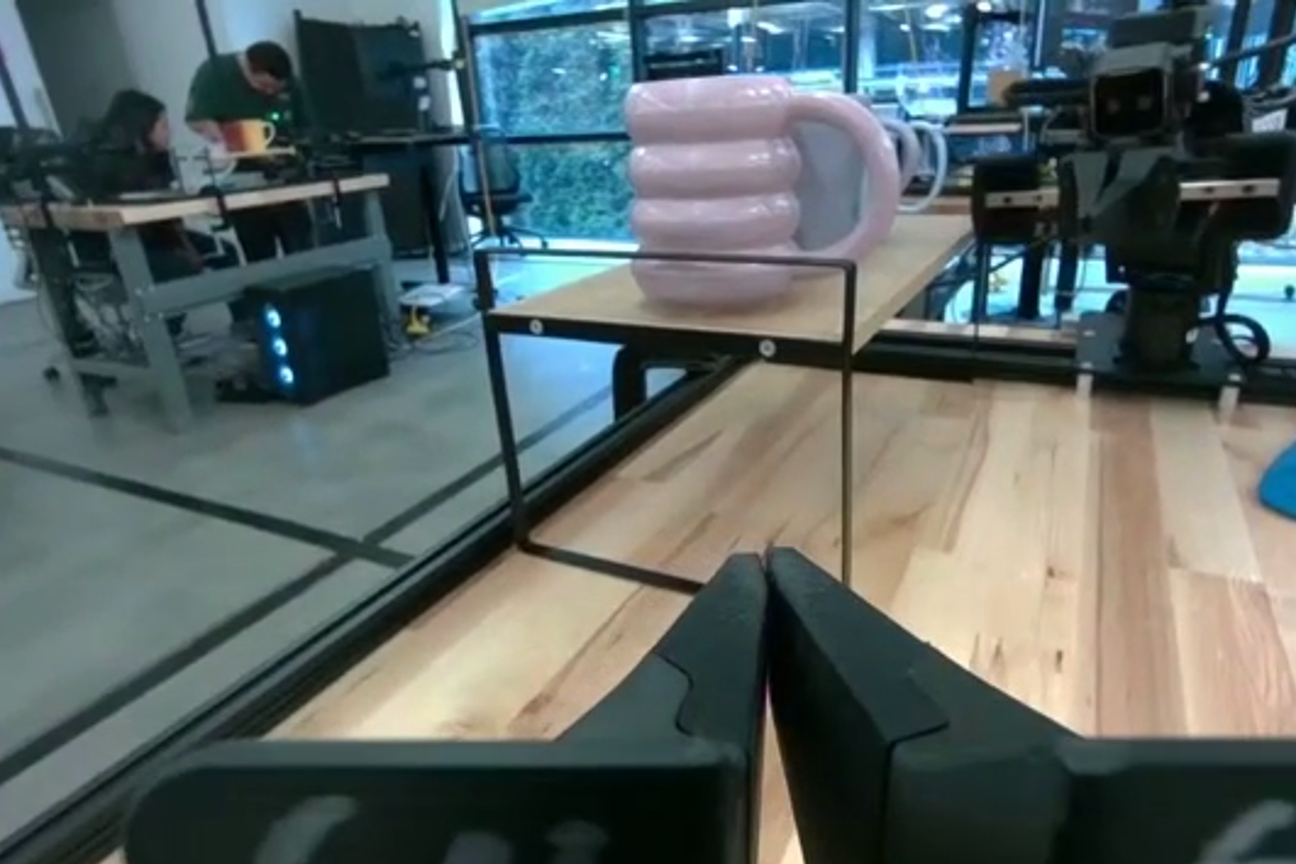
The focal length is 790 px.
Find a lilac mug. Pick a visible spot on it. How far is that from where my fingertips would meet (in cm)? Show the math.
Where the fingertips would meet: at (757, 586), depth ≈ 11.0 cm
Lilac mug: at (716, 159), depth ≈ 37.2 cm
Forward = object depth − fingertip depth = 37.2 − 11.0 = 26.2 cm
Right of the fingertips ≈ 0.5 cm
Down from the fingertips ≈ -15.5 cm
Distance = √(forward² + right² + down²) = √(26.2² + 0.5² + (-15.5)²) = 30.4 cm
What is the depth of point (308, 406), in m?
3.28
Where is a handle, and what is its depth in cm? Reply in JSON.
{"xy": [826, 108], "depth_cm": 36.1}
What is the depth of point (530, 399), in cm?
328.7
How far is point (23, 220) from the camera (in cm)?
299.1
